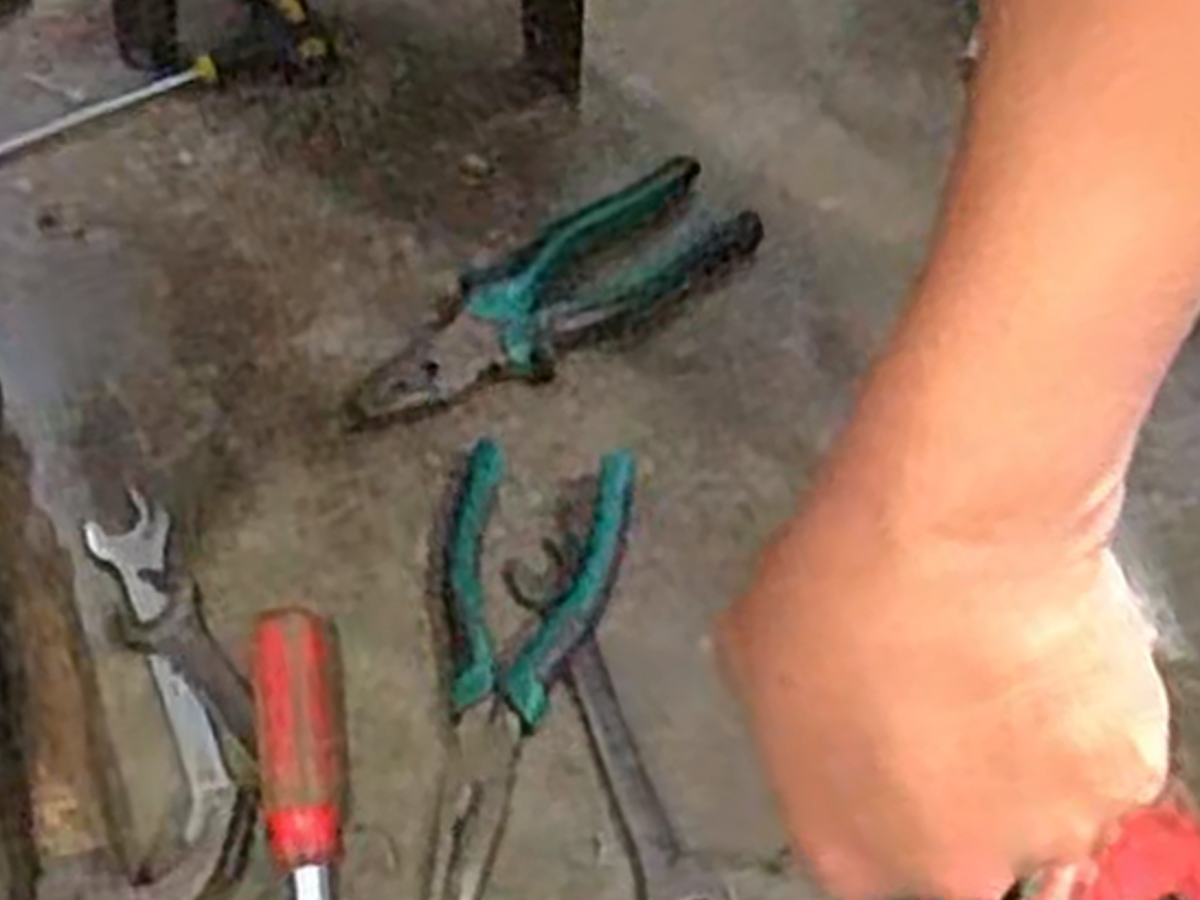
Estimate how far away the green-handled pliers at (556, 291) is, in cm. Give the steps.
Opposite edges: (363, 425), (743, 209)
Actual size across the view ~ 18.5 cm
Size in pixels = sqrt((743 - 363)**2 + (425 - 209)**2) = 437 px
Focal length ~ 1710 px
Depth = focal length * actual size / size in pixels = 1710 * 18.5 / 437 = 72.4 cm
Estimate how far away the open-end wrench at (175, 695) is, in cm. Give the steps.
Opposite edges: (130, 500), (225, 818)
Actual size across the view ~ 12.2 cm
Size in pixels = sqrt((225 - 130)**2 + (818 - 500)**2) = 332 px
Depth = focal length * actual size / size in pixels = 1710 * 12.2 / 332 = 62.8 cm
